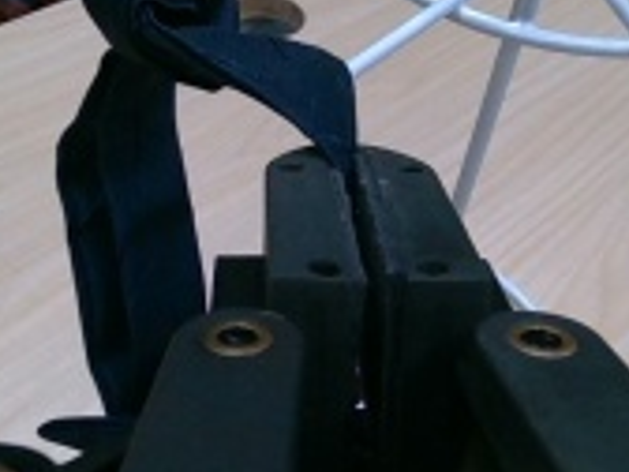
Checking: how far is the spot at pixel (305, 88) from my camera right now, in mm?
123
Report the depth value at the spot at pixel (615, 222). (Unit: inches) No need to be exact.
16
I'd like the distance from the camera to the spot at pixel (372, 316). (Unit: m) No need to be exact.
0.09
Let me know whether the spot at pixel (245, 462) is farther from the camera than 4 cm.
yep
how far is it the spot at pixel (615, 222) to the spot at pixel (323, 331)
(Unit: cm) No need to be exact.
37
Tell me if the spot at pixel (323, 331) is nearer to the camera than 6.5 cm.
nope
